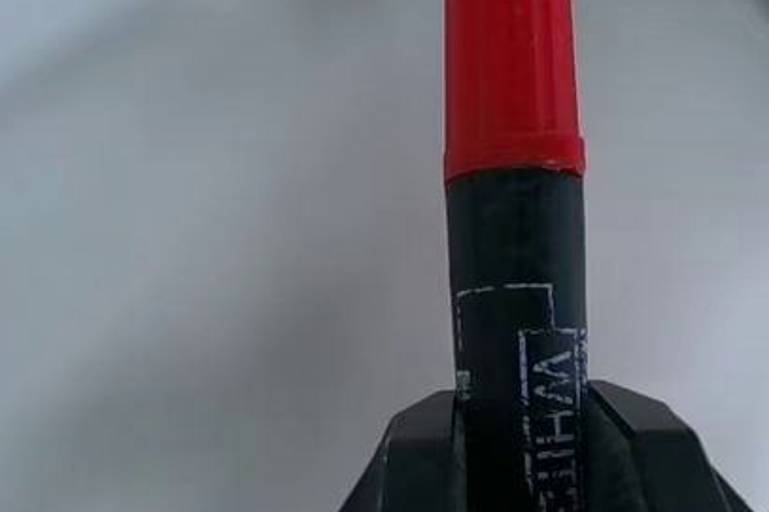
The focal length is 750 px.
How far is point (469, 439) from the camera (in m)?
0.09
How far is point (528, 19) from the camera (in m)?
0.09
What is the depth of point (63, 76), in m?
0.12
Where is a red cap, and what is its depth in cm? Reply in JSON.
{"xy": [514, 50], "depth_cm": 8.7}
